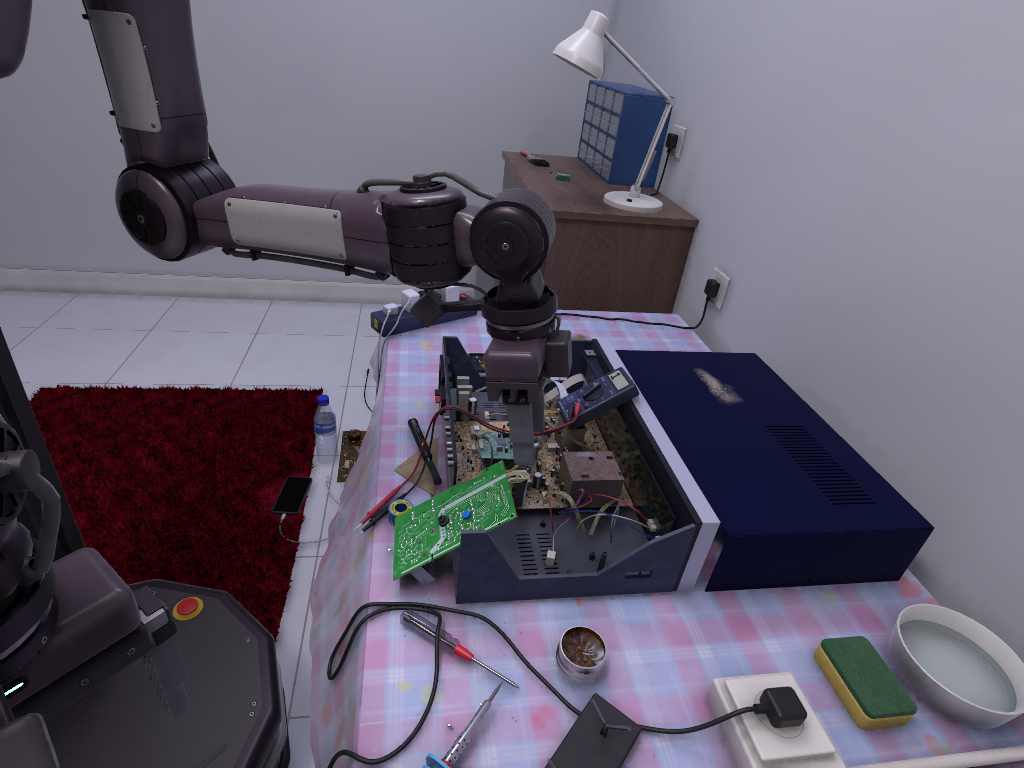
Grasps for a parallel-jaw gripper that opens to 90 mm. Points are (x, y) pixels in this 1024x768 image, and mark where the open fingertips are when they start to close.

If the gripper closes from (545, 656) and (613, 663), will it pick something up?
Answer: Yes

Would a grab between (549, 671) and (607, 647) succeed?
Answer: Yes

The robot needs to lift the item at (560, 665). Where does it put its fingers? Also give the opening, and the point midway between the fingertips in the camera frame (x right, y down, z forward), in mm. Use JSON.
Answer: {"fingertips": [[548, 647], [611, 672]], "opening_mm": 77, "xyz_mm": [80, 325, 675]}

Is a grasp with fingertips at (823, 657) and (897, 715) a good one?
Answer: No

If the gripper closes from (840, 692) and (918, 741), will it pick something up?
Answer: No

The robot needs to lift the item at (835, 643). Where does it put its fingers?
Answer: [[842, 711], [913, 721]]

